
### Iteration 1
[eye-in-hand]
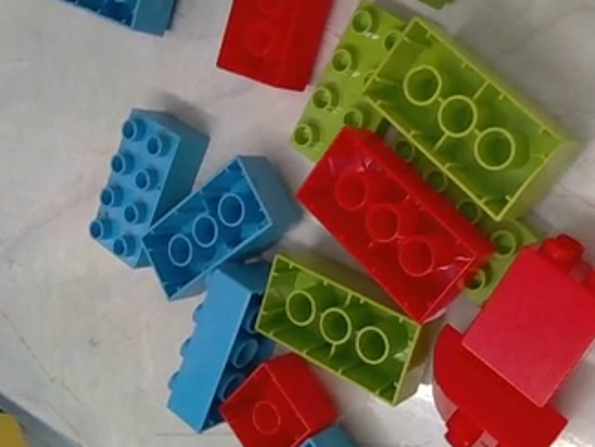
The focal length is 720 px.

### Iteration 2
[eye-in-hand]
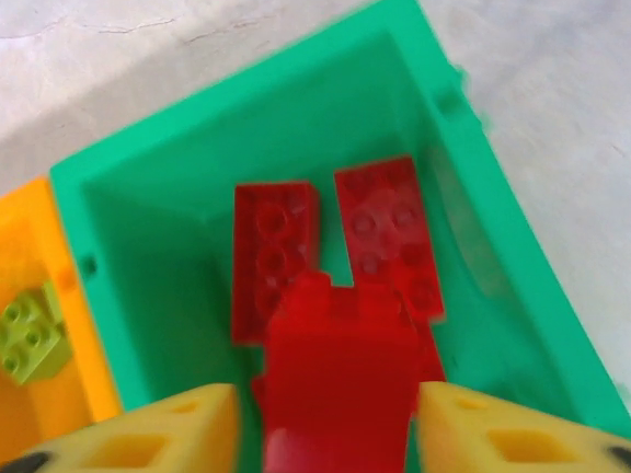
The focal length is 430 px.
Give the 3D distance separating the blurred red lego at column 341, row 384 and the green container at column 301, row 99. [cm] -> My estimate is 8.4 cm.
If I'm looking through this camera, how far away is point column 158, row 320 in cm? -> 13.7 cm, roughly.
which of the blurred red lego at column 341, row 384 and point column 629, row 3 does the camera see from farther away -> Point column 629, row 3 is the farther one.
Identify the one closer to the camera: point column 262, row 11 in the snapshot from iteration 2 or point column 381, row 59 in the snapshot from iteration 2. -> That would be point column 381, row 59 in the snapshot from iteration 2.
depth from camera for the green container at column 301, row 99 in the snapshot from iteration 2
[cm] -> It's roughly 13.1 cm from the lens.
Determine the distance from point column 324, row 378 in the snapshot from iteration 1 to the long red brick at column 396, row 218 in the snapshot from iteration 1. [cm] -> Approximately 8.3 cm.
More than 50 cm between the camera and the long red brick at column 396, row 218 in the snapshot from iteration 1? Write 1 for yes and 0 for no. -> 0
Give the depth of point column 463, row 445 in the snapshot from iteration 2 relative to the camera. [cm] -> 6.7 cm or so.
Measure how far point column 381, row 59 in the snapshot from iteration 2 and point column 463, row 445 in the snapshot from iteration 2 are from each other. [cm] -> Just about 10.1 cm.
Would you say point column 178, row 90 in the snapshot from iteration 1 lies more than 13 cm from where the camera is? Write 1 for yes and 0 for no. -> 1
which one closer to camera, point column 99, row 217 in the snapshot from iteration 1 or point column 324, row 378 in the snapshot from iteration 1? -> Point column 324, row 378 in the snapshot from iteration 1 sits closer.
